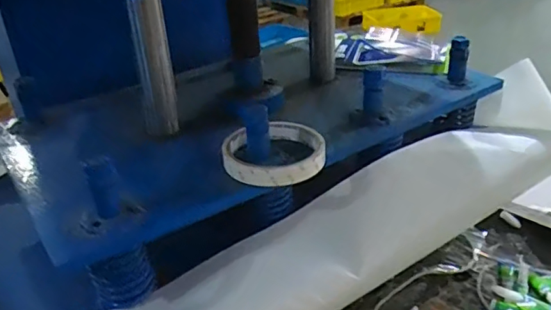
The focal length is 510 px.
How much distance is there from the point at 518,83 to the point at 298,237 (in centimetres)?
32.5

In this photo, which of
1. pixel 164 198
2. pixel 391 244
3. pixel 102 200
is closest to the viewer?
pixel 102 200

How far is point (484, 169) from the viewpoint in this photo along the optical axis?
1.745 feet

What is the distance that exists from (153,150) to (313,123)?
0.516 ft

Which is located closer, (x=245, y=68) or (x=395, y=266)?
(x=395, y=266)

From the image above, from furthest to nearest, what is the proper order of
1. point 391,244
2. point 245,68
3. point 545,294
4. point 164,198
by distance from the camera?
point 545,294, point 245,68, point 391,244, point 164,198

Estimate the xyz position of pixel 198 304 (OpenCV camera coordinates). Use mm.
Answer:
(-59, 115, 394)

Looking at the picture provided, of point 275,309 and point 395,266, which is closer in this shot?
point 275,309

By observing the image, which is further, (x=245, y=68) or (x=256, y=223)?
(x=245, y=68)

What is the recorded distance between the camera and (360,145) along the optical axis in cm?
48.5

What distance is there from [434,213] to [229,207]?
207mm

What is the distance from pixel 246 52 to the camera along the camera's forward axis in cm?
52.2

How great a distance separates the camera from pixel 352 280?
429mm

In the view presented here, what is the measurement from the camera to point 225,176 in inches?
16.77

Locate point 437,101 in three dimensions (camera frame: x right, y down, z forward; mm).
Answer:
(170, -56, 539)

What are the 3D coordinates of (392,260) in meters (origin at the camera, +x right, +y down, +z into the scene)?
(0.105, 0.094, 0.460)

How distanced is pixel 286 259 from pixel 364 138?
0.473 feet

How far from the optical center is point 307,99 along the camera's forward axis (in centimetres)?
55.8

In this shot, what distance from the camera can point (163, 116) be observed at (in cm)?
49.2

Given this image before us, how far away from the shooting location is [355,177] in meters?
0.47

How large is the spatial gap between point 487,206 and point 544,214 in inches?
8.57

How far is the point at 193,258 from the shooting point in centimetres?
41.7

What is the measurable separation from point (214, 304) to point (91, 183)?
0.13 meters
